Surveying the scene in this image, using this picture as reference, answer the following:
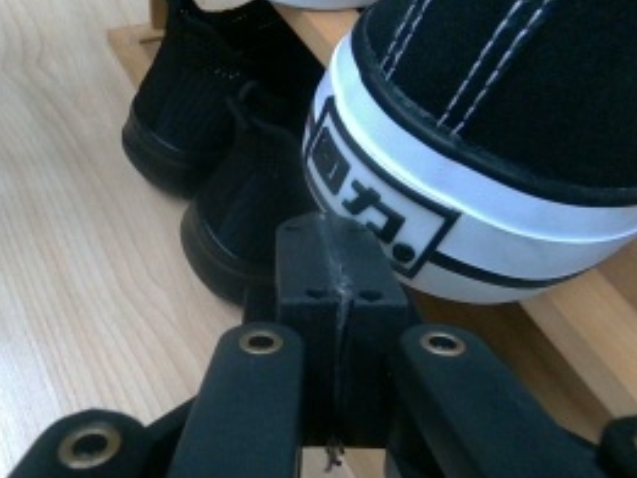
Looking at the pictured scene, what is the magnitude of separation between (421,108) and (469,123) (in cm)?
1.2

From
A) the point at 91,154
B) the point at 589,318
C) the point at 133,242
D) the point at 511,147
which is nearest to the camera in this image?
the point at 511,147

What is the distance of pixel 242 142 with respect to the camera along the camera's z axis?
0.248m

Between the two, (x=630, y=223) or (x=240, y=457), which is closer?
(x=240, y=457)

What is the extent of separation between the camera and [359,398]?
0.084 metres

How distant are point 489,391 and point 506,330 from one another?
1.022ft

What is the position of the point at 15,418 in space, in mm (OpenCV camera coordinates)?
(-157, 93, 260)

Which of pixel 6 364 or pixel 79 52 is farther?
pixel 79 52

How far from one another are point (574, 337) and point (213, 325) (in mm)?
216

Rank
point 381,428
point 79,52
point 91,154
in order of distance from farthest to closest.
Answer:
point 79,52 → point 91,154 → point 381,428

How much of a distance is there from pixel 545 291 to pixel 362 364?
0.265 feet

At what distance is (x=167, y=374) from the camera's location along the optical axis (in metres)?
0.292

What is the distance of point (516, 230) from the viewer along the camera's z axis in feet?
0.415

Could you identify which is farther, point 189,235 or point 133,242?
point 133,242

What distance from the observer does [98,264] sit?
1.040ft

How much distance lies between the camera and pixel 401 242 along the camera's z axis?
0.438 ft

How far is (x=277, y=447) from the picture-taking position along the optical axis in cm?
5.6

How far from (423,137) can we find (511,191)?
0.023 meters

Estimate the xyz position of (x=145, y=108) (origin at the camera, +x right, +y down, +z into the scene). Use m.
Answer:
(-0.104, -0.078, 0.309)

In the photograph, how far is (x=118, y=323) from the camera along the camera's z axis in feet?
0.984

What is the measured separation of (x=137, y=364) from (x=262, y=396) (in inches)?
9.89

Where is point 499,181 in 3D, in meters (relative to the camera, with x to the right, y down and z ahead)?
(0.040, -0.013, 0.123)

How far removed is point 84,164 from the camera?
35.4cm
